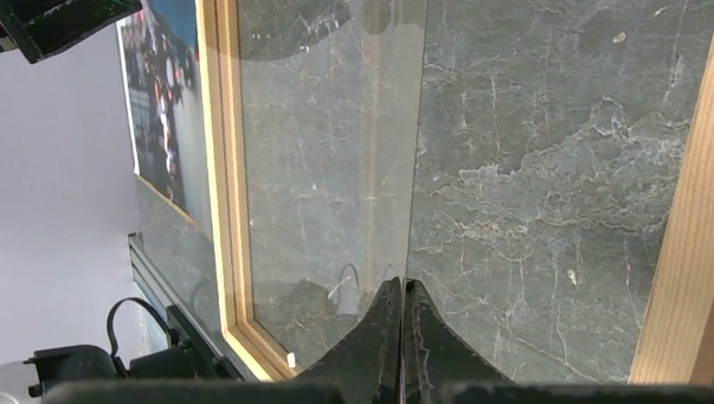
Relative to the camera, point (43, 49) sits at a depth of 14.5 inches.
The actual distance between point (212, 96) and point (300, 82) is close to 3.8 inches.
Point (300, 82) lies at roughly 11.6 inches from the camera.
distance from point (499, 82) to point (43, 49) is roughly 12.8 inches
Point (119, 111) is at a depth of 29.4 inches.
Point (92, 57) lies at roughly 28.0 inches from the camera.
The distance of point (212, 133) from point (119, 111) is about 17.5 inches.
